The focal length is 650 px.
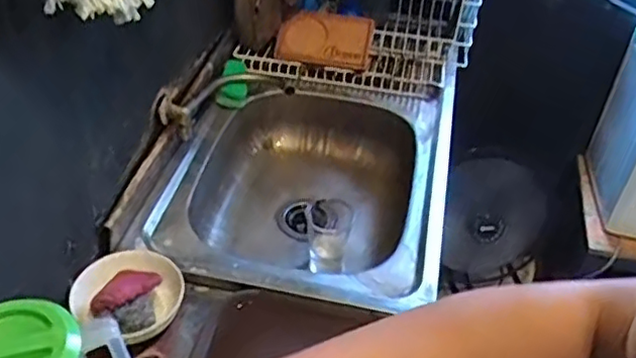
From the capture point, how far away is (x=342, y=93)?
52.12 inches

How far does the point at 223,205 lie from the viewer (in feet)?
4.028

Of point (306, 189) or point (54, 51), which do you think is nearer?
point (54, 51)

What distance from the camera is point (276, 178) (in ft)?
4.271

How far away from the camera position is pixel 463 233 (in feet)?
5.525

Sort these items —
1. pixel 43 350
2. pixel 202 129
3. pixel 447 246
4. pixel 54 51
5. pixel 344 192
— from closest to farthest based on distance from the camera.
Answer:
pixel 43 350, pixel 54 51, pixel 202 129, pixel 344 192, pixel 447 246

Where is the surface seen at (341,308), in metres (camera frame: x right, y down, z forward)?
(0.033, 0.179, 0.900)

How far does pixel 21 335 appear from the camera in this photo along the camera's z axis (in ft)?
2.019

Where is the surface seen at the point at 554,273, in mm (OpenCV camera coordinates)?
(710, 283, 1959)

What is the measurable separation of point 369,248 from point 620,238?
2.046ft

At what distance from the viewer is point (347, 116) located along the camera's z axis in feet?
4.615

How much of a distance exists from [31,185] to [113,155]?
0.183 meters

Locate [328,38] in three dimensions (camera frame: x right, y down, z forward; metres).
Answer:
(0.022, -0.295, 1.379)

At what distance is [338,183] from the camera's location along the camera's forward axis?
1309 mm

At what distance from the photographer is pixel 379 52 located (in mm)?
1394

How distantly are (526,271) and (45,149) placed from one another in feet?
4.871

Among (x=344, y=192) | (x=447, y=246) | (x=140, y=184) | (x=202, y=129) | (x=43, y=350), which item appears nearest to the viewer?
(x=43, y=350)

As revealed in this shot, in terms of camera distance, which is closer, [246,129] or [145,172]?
[145,172]

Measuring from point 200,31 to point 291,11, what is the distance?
0.785 ft

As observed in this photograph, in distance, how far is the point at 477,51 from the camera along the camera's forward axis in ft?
5.554

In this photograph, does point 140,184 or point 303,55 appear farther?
point 303,55

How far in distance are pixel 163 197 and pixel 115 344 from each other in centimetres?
41.9

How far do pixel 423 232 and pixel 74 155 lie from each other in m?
0.545
